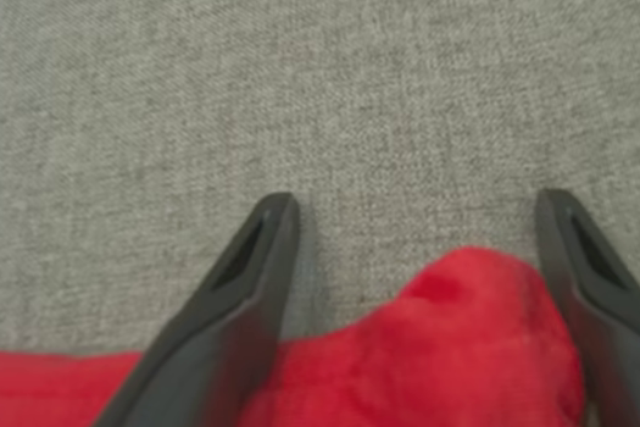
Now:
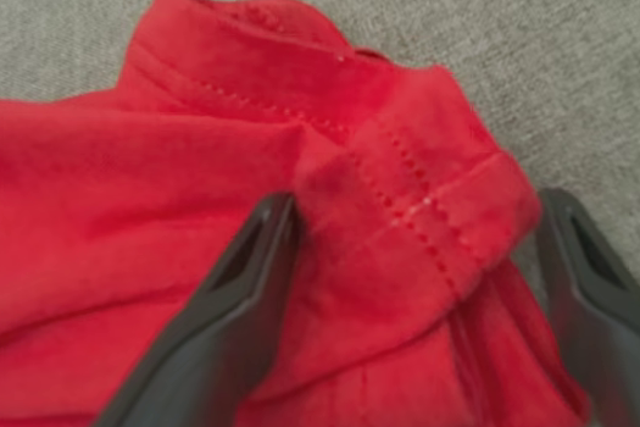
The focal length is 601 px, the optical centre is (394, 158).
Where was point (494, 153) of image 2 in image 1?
moved
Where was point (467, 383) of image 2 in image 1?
moved
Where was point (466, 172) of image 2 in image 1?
moved
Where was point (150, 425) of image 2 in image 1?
on the gripper
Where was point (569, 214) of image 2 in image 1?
on the gripper
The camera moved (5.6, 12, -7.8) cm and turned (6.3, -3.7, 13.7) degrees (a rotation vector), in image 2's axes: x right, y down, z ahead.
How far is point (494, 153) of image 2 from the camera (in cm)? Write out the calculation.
Same point in image 1: it moved, so can't triangulate
Depth ≈ 9.8 cm
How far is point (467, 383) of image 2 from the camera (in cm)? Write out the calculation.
Same point in image 1: it moved, so can't triangulate
Depth ≈ 9.0 cm
